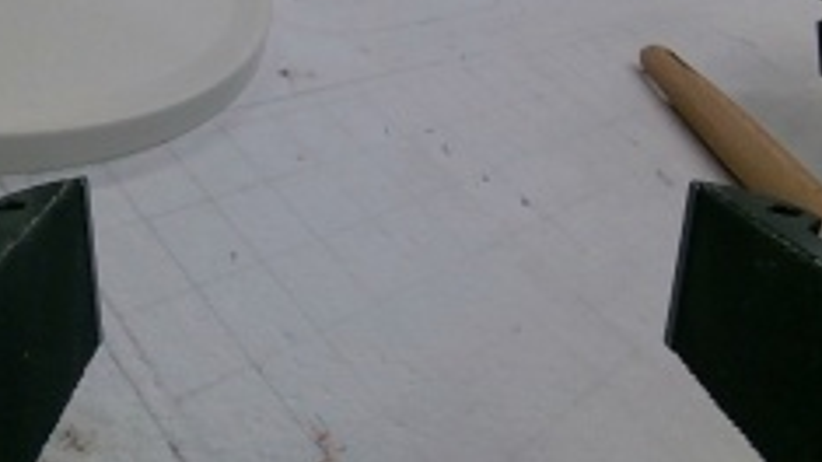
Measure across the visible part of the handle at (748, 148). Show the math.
True size ≈ 2.1 cm
Endpoints: (727, 170), (766, 130)
Apparent size = √((766 − 727)² + (170 − 130)²) = 56 px
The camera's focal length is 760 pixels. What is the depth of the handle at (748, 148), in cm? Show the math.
Depth = focal length × true size / apparent size = 760 × 2.1 / 56 = 28.5 cm
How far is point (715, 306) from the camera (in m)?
0.092
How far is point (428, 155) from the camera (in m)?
0.248
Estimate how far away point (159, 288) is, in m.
0.174
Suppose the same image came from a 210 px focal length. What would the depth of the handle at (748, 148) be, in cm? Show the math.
Depth = focal length × true size / apparent size = 210 × 2.1 / 56 = 7.9 cm
